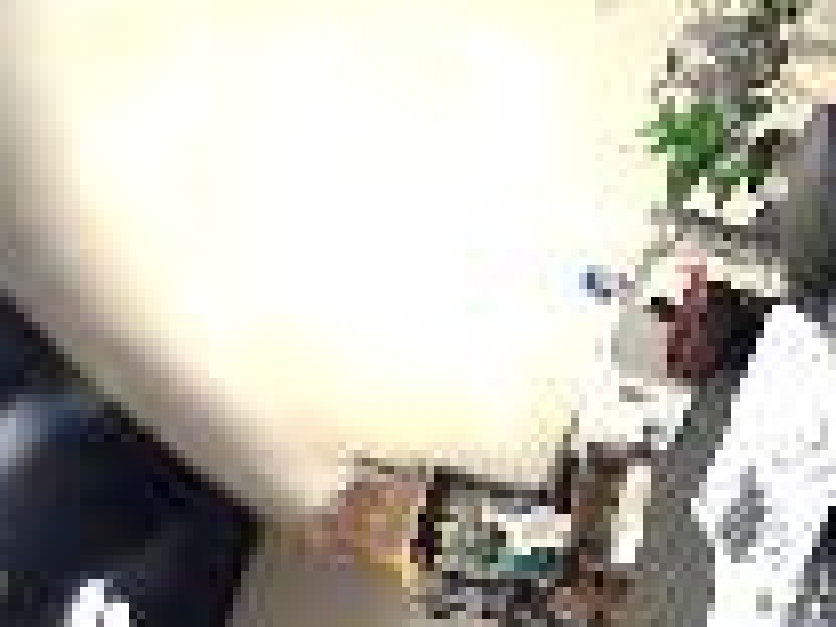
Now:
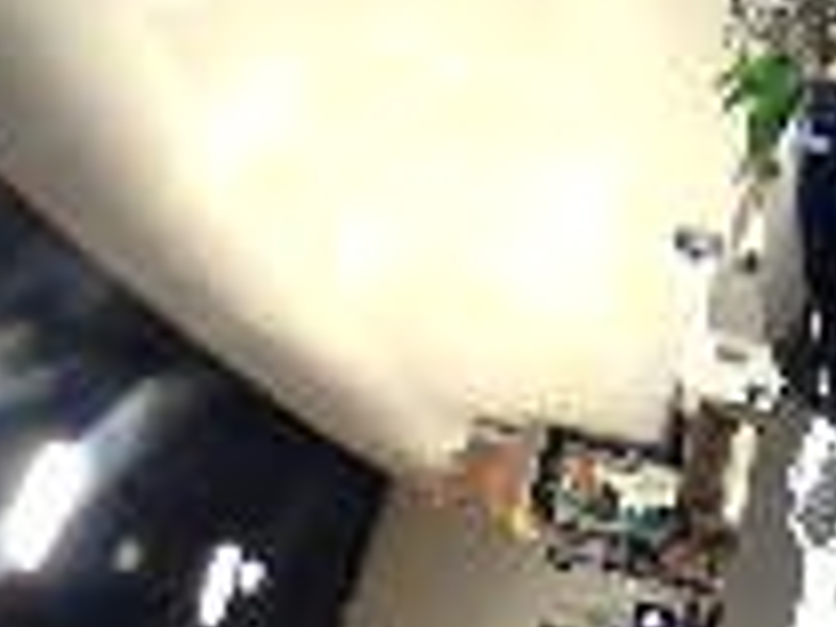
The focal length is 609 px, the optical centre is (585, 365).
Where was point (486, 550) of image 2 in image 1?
[360, 599]
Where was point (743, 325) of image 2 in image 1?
[647, 365]
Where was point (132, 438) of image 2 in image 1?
[3, 458]
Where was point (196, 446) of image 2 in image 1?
[66, 473]
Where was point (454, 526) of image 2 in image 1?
[328, 573]
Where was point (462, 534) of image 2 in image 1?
[335, 581]
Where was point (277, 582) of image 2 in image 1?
[143, 626]
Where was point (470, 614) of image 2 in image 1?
out of view
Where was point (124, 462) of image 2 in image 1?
out of view
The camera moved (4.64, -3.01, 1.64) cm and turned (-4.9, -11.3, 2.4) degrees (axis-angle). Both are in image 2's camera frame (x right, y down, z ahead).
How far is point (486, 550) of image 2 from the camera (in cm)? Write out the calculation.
In image 1: (360, 599)
Lens distortion: too large to triangulate
Depth by eye ≈ 584.2 cm
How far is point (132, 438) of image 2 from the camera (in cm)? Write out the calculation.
In image 1: (3, 458)
Lens distortion: too large to triangulate
Depth by eye ≈ 325.6 cm
